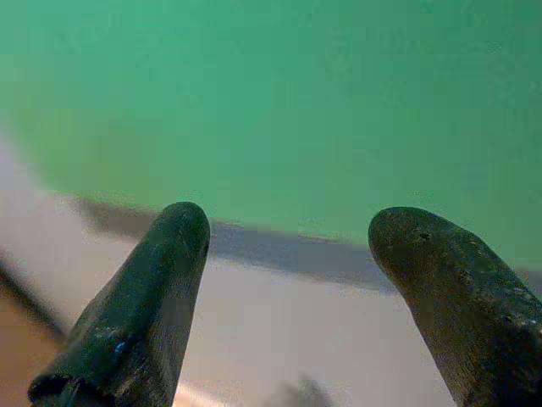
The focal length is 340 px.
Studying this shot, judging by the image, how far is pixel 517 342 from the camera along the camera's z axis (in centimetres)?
5.5

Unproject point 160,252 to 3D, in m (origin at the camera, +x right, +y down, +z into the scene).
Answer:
(-0.023, 0.011, 0.071)

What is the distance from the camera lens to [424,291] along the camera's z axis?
78 millimetres

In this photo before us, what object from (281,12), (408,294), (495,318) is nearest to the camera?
(495,318)

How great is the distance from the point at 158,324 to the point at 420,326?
6.1 centimetres

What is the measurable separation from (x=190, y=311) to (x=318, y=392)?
0.315 meters

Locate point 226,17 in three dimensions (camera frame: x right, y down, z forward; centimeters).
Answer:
(-1.7, -7.0, 13.0)

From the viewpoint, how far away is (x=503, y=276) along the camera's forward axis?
64 mm

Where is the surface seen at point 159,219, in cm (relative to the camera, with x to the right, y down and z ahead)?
(-2.9, 0.5, 8.9)

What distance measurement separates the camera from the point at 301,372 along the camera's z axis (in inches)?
13.06

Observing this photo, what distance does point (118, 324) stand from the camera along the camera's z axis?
0.057 metres

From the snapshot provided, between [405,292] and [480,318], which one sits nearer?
[480,318]

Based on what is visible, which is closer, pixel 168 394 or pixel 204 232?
pixel 168 394

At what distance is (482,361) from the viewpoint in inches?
2.40

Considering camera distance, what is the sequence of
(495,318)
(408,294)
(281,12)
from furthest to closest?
(281,12), (408,294), (495,318)

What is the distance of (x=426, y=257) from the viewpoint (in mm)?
77

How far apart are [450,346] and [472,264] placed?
0.059 ft

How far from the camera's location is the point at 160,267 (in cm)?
6.7

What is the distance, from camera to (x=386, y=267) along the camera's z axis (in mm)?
95

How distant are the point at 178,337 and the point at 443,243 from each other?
6.0cm

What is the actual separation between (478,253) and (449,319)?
0.57 inches

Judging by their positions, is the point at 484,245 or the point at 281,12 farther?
the point at 281,12
